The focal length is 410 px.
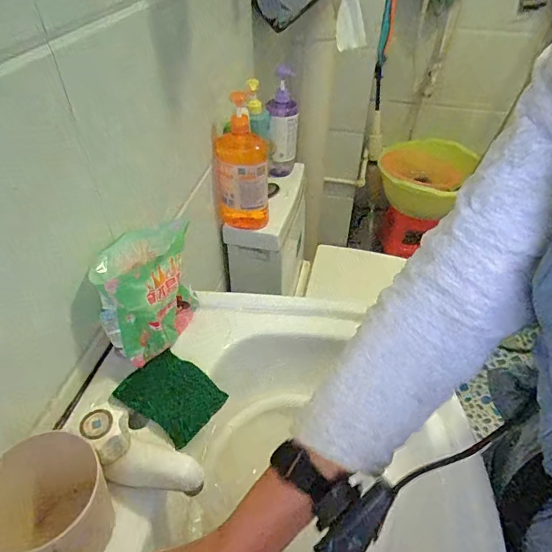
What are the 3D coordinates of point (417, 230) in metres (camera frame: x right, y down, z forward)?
(0.687, -0.222, 2.003)

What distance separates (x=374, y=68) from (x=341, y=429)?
177.7cm

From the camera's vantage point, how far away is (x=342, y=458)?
0.313 m

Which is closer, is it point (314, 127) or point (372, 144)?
point (314, 127)

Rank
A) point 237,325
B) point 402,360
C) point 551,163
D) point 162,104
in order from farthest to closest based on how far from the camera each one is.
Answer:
point 162,104 → point 237,325 → point 402,360 → point 551,163

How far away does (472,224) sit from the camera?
0.899 ft

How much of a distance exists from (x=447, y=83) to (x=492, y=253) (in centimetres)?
200.2

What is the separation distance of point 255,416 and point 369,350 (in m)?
0.315

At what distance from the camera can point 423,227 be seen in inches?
79.70

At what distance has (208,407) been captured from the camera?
48.8 centimetres

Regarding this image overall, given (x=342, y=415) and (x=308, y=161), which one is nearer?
(x=342, y=415)

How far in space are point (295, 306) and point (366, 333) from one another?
11.92 inches

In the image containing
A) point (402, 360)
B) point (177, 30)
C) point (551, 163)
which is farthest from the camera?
point (177, 30)

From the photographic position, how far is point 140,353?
1.613 feet

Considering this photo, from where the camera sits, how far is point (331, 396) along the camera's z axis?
1.040ft

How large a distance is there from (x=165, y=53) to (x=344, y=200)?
1.485 m

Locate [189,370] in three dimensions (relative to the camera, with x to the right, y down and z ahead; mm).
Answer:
(-109, 119, 519)

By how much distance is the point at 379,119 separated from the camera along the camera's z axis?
1.990 meters

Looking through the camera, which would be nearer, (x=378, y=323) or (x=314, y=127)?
(x=378, y=323)

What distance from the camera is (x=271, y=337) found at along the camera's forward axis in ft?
1.928

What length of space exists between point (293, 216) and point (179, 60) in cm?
45.8

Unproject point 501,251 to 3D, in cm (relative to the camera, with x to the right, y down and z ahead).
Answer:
(14.4, -1.5, 26.4)

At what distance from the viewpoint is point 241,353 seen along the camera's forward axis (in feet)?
1.892
